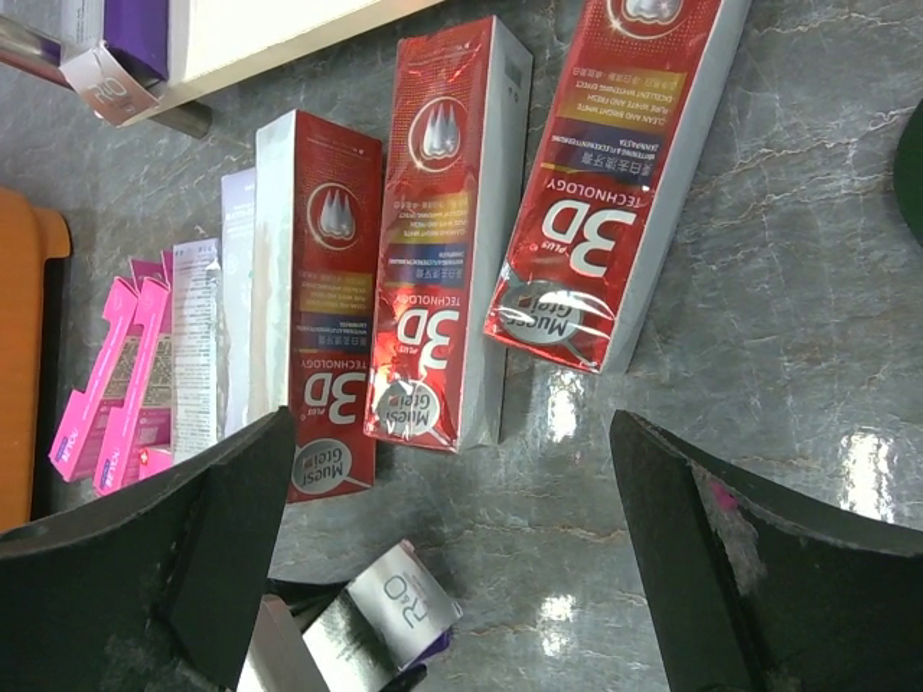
From the fingertips, the distance to the red toothpaste box @ <649, 61> comes to 162 mm.
The lateral offset of the cream board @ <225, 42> from the gripper fingertips is 123 mm left.
Looking down the gripper's axis, the fingertips are behind the cream board by 241 mm.
